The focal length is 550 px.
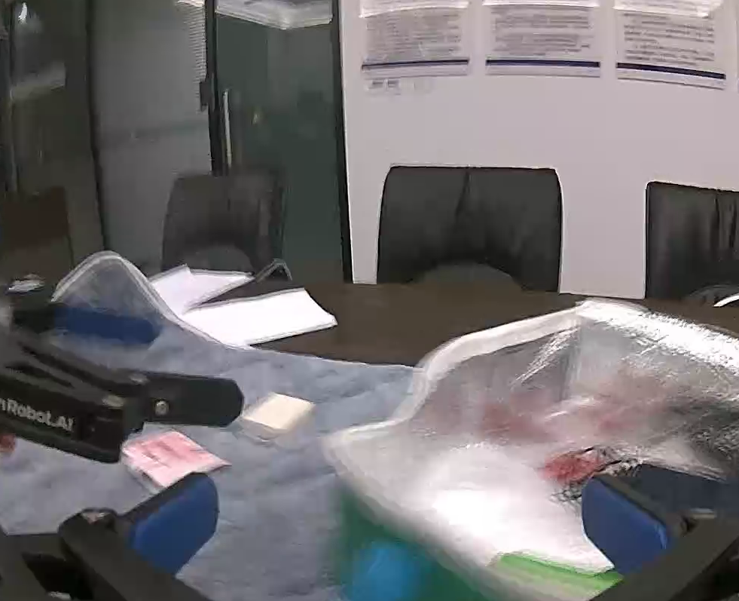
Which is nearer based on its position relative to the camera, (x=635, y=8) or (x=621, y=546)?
(x=621, y=546)

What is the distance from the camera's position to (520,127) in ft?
8.728

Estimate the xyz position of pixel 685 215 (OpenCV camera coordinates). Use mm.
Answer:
(793, -229, 1250)

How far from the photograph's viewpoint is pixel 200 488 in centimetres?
11.3

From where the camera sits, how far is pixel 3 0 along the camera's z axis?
3331 millimetres

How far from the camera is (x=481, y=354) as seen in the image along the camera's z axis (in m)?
0.347

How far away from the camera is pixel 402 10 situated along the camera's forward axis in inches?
105.32

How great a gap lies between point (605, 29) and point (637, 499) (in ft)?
9.464

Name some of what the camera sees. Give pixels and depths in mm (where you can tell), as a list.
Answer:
- white block [278, 414]: 538 mm
- green container [401, 586]
- pink packet [170, 455]: 475 mm

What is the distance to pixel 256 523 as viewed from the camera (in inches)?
15.60

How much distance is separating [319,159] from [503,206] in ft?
6.344

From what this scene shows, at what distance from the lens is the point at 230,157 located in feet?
10.705

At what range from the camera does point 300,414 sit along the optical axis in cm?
54.1

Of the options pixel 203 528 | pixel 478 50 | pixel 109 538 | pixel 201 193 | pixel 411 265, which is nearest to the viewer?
pixel 109 538

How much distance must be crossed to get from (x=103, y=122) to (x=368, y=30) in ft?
6.580

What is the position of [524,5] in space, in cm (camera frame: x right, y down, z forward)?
(75.3, -149.6, 246.6)

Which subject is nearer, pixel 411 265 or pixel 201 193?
pixel 411 265

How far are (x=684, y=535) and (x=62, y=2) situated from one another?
4.612 m
